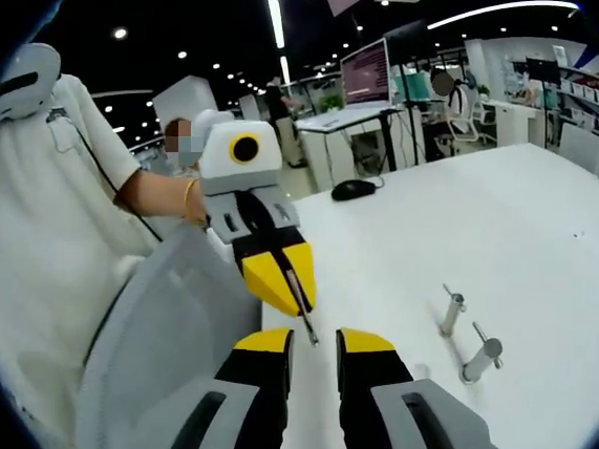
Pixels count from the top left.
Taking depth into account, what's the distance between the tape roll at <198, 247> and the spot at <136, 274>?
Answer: I can't see the tape roll here.
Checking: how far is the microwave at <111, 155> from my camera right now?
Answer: I can't find the microwave in this picture.
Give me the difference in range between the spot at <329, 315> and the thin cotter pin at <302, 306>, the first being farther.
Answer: 13.7 centimeters more distance.
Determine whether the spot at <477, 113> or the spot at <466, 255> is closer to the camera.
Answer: Closer: the spot at <466, 255>
